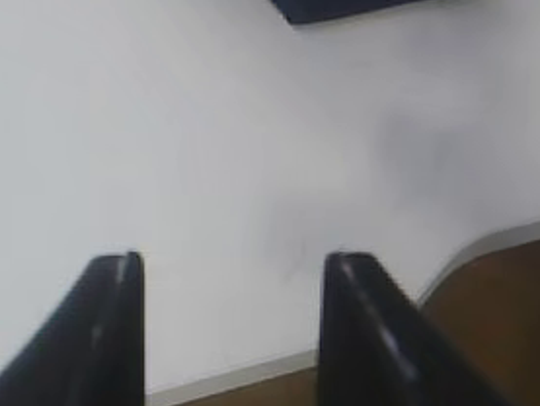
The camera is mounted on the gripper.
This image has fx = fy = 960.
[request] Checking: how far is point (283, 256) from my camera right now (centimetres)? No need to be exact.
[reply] 37 centimetres
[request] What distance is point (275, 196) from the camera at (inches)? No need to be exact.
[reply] 15 inches
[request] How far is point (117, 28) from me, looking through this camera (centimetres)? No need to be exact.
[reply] 43 centimetres
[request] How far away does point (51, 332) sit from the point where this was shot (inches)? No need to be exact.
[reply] 4 inches
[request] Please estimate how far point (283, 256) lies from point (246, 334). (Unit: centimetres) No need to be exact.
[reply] 3 centimetres
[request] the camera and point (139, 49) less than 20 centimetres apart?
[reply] No
